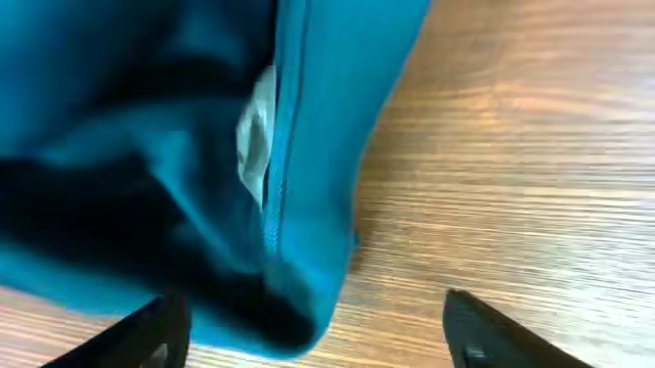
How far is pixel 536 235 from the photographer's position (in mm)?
125

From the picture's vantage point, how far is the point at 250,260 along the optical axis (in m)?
0.143

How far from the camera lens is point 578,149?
11.2 cm

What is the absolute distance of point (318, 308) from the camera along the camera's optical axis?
5.68 inches

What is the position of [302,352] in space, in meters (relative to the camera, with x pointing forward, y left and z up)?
(0.154, 0.010, -0.079)

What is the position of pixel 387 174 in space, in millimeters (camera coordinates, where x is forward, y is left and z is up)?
(133, -25, 3)

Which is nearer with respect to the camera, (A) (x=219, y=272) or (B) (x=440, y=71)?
(B) (x=440, y=71)

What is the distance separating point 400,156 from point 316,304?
7.2 centimetres

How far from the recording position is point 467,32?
11.0 centimetres

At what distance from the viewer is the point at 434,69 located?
0.117m

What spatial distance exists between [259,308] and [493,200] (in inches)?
4.41

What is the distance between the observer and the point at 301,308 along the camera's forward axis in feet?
0.481

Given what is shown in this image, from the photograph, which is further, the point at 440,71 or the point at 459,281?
the point at 459,281

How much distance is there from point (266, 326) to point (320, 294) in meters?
0.036

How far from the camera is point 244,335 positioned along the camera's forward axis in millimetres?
155

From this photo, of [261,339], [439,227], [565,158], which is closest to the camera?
[565,158]

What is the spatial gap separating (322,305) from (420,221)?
0.055 m

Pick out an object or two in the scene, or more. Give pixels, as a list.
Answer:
- blue cloth [205,153]
